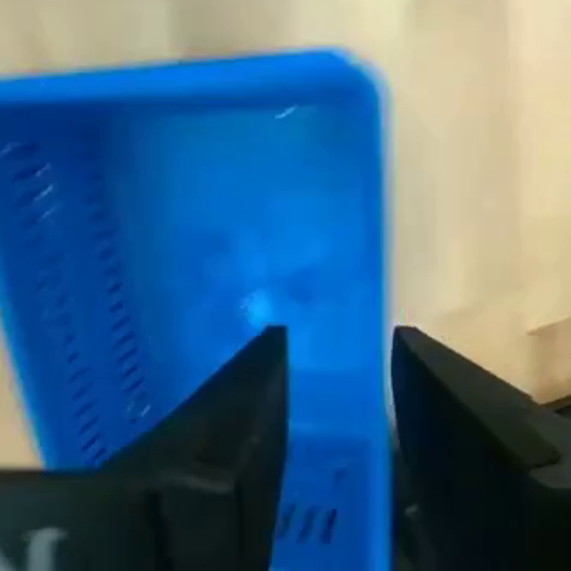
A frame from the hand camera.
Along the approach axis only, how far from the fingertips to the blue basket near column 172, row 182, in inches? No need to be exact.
Along the tool axis, the blue basket near column 172, row 182 sits beyond the tool tip by 4 in.

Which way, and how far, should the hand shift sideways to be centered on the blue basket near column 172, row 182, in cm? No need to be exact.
The side offset from the fingertips to the blue basket near column 172, row 182 works out to 6 cm to the left.

